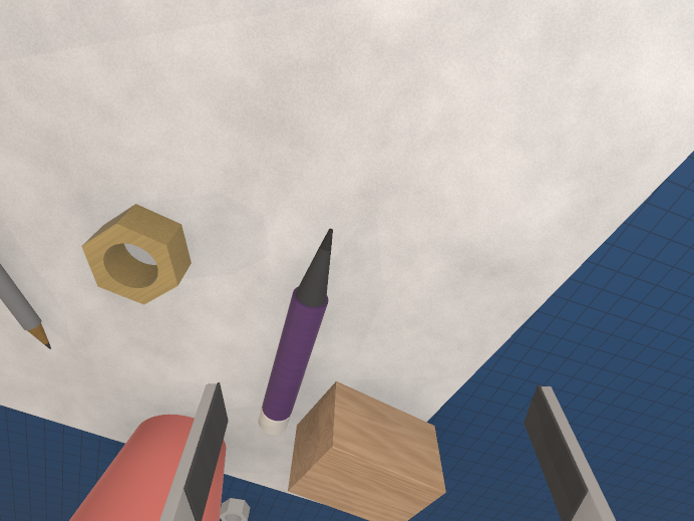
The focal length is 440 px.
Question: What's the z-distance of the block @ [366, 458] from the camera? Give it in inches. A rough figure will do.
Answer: I'd say 9 in.

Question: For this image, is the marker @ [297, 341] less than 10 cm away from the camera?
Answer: no

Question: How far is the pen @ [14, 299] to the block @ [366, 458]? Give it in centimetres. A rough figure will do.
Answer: It comes to 20 cm.

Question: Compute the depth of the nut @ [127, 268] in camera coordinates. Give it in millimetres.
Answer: Depth: 218 mm.

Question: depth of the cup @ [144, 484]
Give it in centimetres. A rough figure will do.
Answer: Roughly 24 cm from the viewpoint.

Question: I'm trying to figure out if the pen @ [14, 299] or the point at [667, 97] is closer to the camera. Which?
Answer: The point at [667, 97] is nearer.

